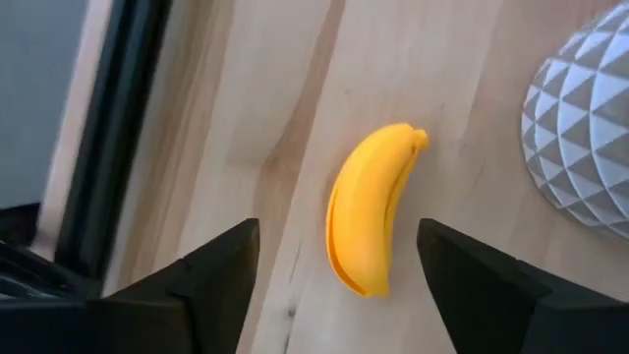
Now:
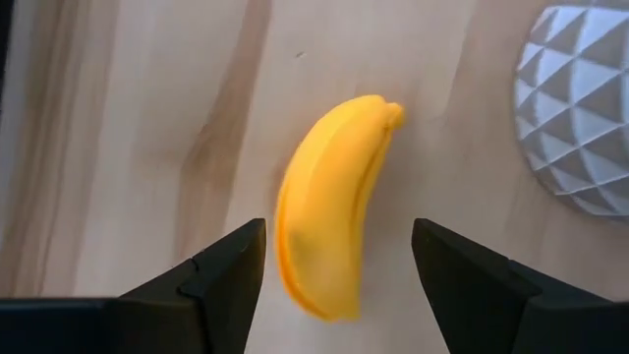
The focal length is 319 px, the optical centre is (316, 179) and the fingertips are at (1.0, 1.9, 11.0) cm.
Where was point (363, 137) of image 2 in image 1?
[395, 154]
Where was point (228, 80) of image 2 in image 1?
[296, 108]
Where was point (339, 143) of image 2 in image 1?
[376, 158]
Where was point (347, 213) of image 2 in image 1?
[381, 211]
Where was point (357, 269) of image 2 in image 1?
[388, 256]
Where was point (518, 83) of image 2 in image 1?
[523, 116]
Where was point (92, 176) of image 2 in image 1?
[198, 170]
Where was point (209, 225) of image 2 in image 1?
[277, 213]
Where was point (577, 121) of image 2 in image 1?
[562, 147]
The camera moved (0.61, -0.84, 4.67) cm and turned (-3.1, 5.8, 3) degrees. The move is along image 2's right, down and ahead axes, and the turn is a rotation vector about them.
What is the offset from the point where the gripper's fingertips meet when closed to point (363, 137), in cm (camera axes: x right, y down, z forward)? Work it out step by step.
Match in image 1: (395, 154)
Lens distortion: small
With the camera's turn undone = (395, 154) rotated by (3.1, -5.8, -3) degrees = (360, 134)
Parallax in x = 360 − 363 = -3 px, too small to triangulate
Depth ≈ 12.0 cm
Right of the camera = (x − centre x) × depth ÷ focal length = (363 − 316) × 12.0 ÷ 319 = 1.8 cm
Down from the camera = (y − centre y) × depth ÷ focal length = (137 − 179) × 12.0 ÷ 319 = -1.6 cm
Offset = (right, down, depth) − fingertips = (1.8, -1.6, 12.0) − (1.0, 1.9, 11.0) = (0.8, -3.5, 1.0) cm
Between the fingers? no
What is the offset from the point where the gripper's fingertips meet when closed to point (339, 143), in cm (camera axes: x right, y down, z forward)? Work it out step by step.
Match in image 1: (376, 158)
Lens distortion: small
With the camera's turn undone = (376, 158) rotated by (3.1, -5.8, -3) degrees = (342, 139)
Parallax in y = 139 − 143 = -4 px, too small to triangulate
Depth ≈ 11.8 cm
Right of the camera = (x − centre x) × depth ÷ focal length = (339 − 316) × 11.8 ÷ 319 = 0.9 cm
Down from the camera = (y − centre y) × depth ÷ focal length = (143 − 179) × 11.8 ÷ 319 = -1.3 cm
Offset = (right, down, depth) − fingertips = (0.9, -1.3, 11.8) − (1.0, 1.9, 11.0) = (-0.1, -3.2, 0.8) cm
Between the fingers? no
